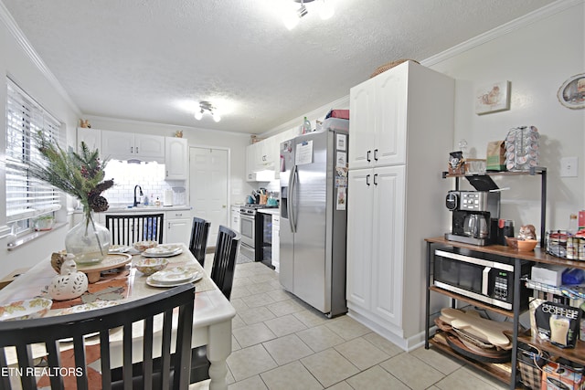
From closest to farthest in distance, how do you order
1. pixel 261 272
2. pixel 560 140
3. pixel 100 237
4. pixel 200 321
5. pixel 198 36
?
pixel 200 321 → pixel 100 237 → pixel 560 140 → pixel 198 36 → pixel 261 272

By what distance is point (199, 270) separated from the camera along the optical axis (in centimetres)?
156

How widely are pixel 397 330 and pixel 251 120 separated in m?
3.93

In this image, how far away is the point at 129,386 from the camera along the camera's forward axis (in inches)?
27.2

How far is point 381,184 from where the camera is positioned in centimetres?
226

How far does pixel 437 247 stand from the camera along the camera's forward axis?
220 cm

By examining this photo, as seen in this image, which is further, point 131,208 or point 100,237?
point 131,208

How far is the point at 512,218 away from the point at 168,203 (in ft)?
16.1

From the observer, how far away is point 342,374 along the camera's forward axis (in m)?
1.82

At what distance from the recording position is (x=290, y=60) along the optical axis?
8.68 feet

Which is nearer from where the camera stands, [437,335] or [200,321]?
[200,321]

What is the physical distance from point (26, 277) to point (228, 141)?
4582mm

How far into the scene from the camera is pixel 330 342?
86.8 inches

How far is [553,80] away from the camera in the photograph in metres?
1.86

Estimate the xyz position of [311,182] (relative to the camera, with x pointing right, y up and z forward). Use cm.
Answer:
(19, 13, 275)

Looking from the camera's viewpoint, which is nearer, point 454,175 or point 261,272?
point 454,175

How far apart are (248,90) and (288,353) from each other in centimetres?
292

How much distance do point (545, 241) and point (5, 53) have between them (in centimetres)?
404

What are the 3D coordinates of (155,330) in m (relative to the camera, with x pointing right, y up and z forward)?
(-0.46, -0.46, 0.93)

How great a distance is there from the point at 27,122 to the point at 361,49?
127 inches

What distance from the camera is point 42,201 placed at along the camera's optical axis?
296 centimetres

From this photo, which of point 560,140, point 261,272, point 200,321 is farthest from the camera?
point 261,272

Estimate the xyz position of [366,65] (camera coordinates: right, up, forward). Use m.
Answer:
(0.75, 1.30, 2.73)
